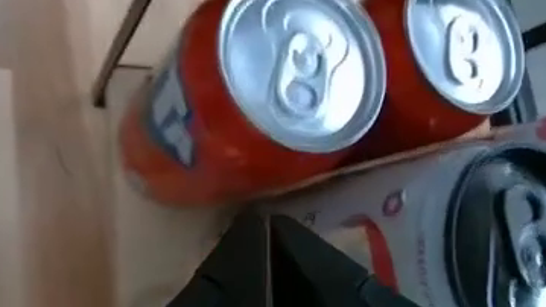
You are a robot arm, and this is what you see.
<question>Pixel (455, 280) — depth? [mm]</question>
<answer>116 mm</answer>
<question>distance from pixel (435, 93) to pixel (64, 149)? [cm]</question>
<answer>19.3 cm</answer>
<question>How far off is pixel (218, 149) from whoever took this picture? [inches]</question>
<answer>5.7 in</answer>
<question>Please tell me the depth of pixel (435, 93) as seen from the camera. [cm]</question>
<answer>16.6 cm</answer>
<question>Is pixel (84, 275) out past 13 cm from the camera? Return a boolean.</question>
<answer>True</answer>
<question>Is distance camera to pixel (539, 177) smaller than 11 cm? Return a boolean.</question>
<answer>False</answer>
